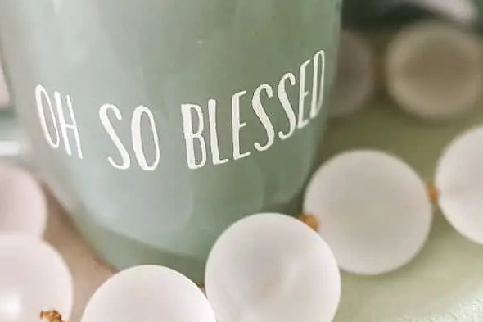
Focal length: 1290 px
How far is it from the white wooden bead @ (273, 283) over to the white lettering on mug @ (196, 122)? Reply in plain English.
Measured point to point, the white wooden bead @ (273, 283) and the white lettering on mug @ (196, 122) are 1.6 inches apart.

Estimate how far from the lens the white lettering on mug @ (196, 122) is. Reply in plain English.
The depth of the white lettering on mug @ (196, 122) is 10.8 inches.

